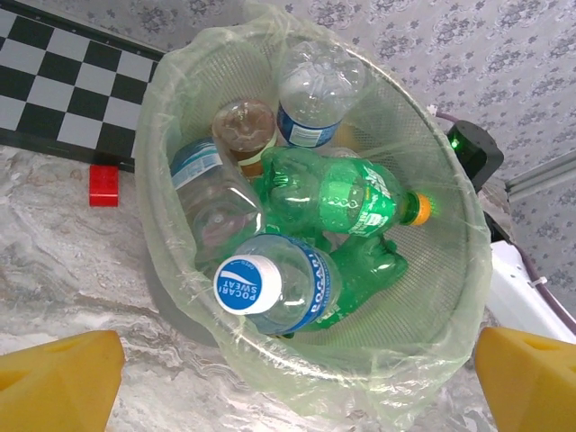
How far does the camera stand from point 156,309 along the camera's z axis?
1.389 ft

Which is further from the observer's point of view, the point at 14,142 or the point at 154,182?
the point at 14,142

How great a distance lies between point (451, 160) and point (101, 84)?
1.401 ft

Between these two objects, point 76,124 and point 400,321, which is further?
point 76,124

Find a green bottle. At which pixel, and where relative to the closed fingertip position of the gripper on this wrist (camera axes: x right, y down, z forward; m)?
[346, 193], offset (0.039, -0.052, 0.171)

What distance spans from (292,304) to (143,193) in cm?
10.3

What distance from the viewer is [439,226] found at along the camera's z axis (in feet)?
1.04

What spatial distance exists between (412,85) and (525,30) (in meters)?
0.17

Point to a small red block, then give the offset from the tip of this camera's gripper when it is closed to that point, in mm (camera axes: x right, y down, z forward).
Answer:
(104, 184), offset (-232, -74, 338)

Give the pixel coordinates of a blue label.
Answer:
(309, 134)

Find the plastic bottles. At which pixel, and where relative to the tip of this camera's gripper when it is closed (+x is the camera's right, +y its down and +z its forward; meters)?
[214, 202], offset (-0.047, -0.043, 0.115)

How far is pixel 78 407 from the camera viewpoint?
77 mm

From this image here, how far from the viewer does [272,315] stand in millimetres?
198

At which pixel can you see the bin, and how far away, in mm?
(470, 243), 285 mm

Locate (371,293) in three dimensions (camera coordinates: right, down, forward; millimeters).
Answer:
(74, 73, 333)

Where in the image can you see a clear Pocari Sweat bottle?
(274, 290)

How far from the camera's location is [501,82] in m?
0.61

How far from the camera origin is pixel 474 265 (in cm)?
26.8

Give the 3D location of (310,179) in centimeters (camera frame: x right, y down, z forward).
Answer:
(1.3, -2.7, 25.6)

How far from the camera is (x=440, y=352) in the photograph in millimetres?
218

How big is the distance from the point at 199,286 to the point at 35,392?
0.367ft

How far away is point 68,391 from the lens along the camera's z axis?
7.3 cm

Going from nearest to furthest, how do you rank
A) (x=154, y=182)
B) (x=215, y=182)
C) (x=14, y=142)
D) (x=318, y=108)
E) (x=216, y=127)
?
(x=154, y=182) < (x=215, y=182) < (x=318, y=108) < (x=216, y=127) < (x=14, y=142)
